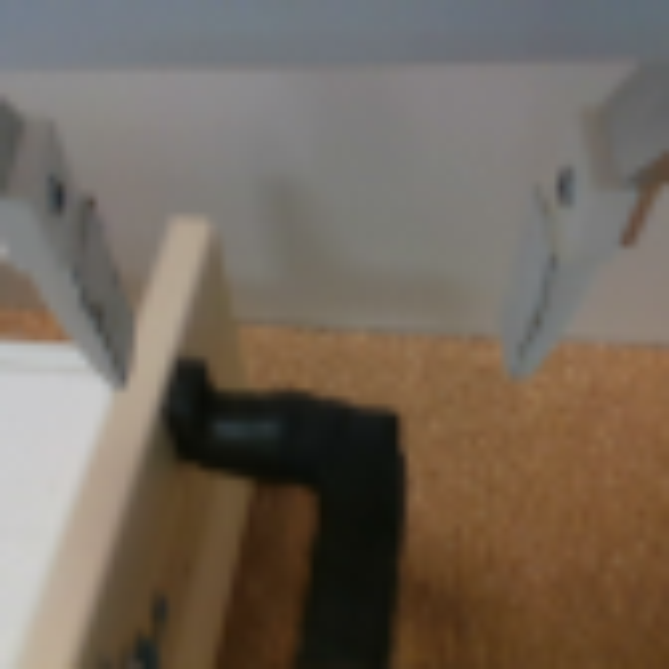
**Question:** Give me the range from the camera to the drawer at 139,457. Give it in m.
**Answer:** 0.252 meters.

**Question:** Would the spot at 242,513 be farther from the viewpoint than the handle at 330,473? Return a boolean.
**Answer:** True

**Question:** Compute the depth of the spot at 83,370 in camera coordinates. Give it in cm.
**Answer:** 36.0 centimeters or so.

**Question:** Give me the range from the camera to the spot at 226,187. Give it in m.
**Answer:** I'd estimate 0.413 meters.

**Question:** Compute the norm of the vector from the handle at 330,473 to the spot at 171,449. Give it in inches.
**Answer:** My estimate is 2.2 inches.

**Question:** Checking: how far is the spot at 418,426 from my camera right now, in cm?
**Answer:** The depth is 46.4 centimeters.

